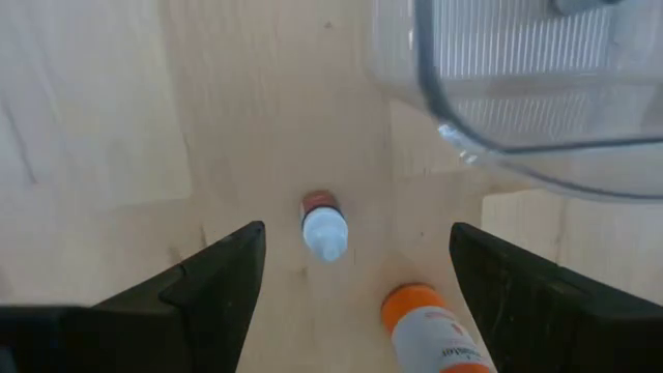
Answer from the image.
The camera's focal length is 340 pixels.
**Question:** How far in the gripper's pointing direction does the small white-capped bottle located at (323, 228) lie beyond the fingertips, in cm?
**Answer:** 2.0 cm

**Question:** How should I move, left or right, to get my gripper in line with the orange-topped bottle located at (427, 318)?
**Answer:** right

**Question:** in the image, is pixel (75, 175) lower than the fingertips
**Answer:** no

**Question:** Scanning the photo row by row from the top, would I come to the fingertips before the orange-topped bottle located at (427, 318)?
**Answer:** yes

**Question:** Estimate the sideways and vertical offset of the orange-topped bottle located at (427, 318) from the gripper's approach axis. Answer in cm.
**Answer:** right by 3.3 cm / down by 5.4 cm

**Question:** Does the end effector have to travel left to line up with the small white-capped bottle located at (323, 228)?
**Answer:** yes

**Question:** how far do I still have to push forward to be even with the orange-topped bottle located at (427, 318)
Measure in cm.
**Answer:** 2.6 cm

